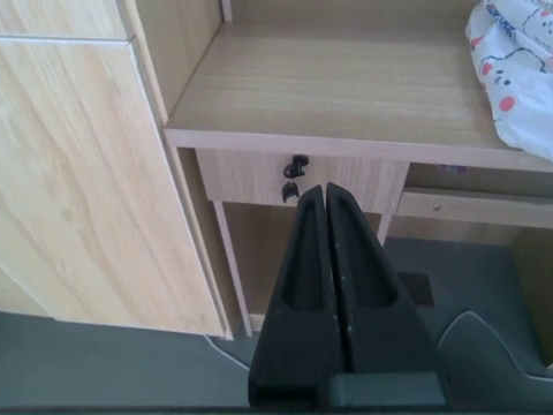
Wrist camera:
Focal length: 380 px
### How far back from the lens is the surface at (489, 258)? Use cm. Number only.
118.3

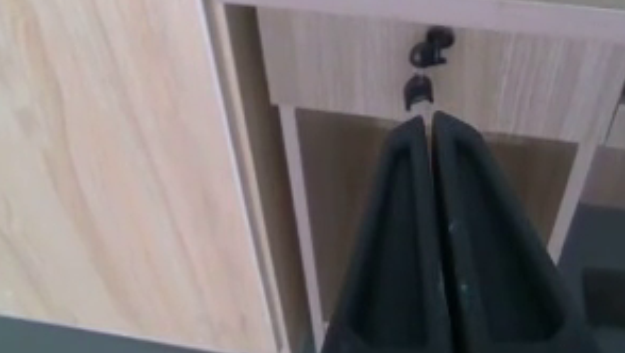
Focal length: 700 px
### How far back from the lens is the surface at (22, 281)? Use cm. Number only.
91.2

